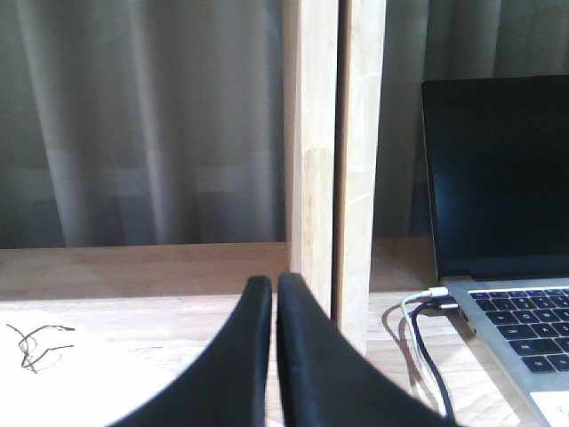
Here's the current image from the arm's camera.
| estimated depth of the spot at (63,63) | 560 mm |
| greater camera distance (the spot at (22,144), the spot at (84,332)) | The spot at (22,144) |
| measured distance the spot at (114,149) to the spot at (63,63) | 121 mm |
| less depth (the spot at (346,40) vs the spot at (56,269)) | The spot at (346,40) |
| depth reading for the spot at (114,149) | 601 mm |
